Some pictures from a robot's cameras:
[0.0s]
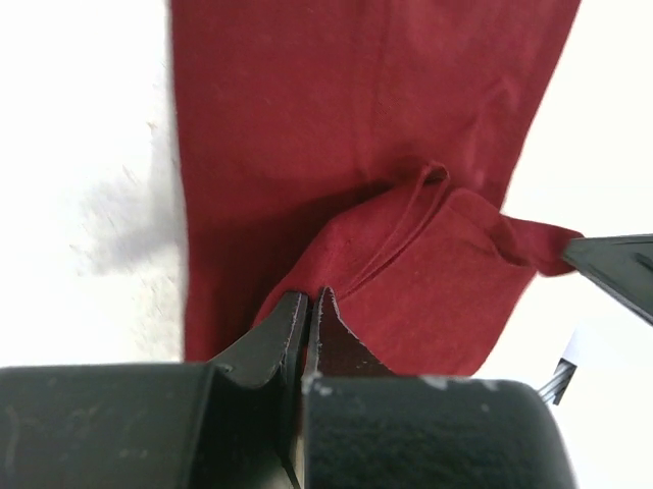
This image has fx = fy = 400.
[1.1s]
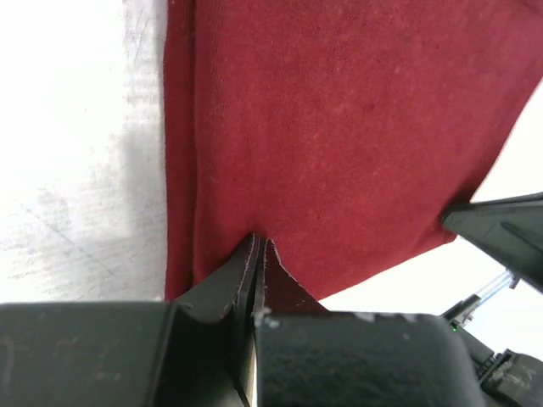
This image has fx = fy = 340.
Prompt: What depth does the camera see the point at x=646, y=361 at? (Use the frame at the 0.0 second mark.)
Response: 61.9 cm

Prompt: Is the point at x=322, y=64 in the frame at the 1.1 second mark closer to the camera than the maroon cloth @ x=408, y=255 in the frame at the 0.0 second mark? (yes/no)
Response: yes

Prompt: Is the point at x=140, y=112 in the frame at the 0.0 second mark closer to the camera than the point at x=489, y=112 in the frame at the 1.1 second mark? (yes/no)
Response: yes

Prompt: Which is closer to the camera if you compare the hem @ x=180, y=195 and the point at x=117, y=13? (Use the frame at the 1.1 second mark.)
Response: the point at x=117, y=13

